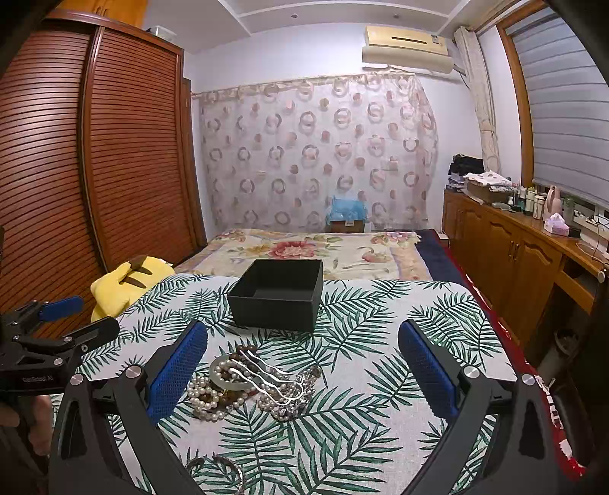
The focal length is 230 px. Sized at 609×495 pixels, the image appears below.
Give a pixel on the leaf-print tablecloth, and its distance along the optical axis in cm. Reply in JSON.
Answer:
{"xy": [381, 381], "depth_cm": 23.6}

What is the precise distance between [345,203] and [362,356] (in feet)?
6.514

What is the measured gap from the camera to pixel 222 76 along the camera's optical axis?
179.1 cm

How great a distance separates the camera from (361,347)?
0.290m

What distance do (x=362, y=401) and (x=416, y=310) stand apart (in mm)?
190

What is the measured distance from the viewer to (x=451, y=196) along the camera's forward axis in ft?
5.940

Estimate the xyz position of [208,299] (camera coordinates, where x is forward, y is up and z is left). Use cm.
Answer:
(42.5, -8.3, 18.4)

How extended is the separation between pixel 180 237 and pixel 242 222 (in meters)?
1.116

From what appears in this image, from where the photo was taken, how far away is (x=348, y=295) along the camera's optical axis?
0.405 metres

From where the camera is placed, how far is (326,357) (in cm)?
28.3

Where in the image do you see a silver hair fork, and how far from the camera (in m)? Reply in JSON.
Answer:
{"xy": [272, 375], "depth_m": 0.244}

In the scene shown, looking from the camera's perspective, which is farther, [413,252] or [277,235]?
[277,235]

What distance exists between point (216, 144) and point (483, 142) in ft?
8.388

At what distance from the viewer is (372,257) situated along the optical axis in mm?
1202

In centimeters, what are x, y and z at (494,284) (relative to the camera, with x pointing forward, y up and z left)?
(116.9, -18.4, -126.9)

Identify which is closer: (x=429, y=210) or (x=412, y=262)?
(x=412, y=262)

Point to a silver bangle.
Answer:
(225, 470)

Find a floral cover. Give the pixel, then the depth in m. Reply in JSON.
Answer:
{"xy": [305, 248], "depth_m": 1.366}

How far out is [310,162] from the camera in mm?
2060

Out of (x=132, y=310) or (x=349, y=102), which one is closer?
(x=132, y=310)

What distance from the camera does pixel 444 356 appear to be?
7.3cm
